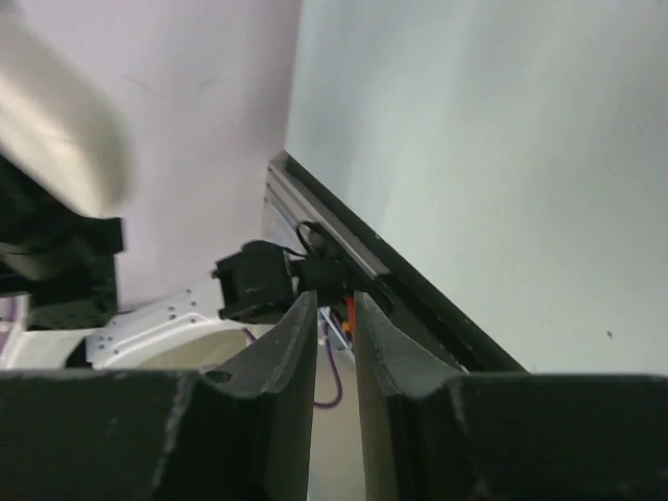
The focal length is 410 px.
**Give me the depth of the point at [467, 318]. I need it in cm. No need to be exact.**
Approximately 36 cm

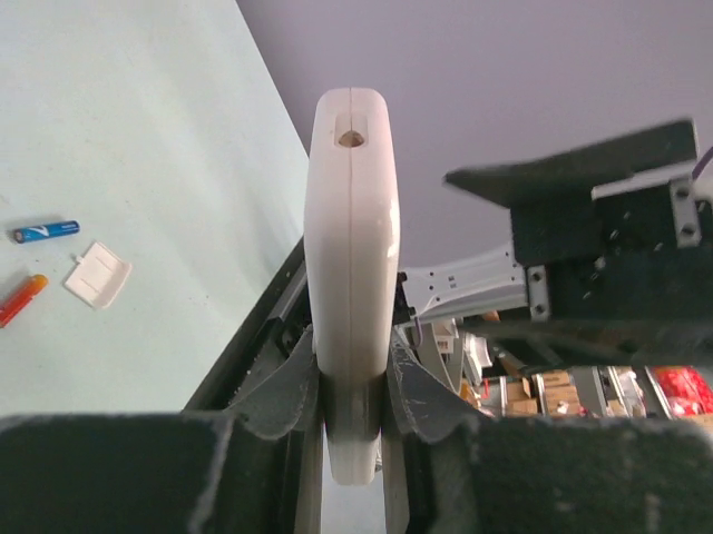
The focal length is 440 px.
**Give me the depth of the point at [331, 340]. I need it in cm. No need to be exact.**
Approximately 10 cm

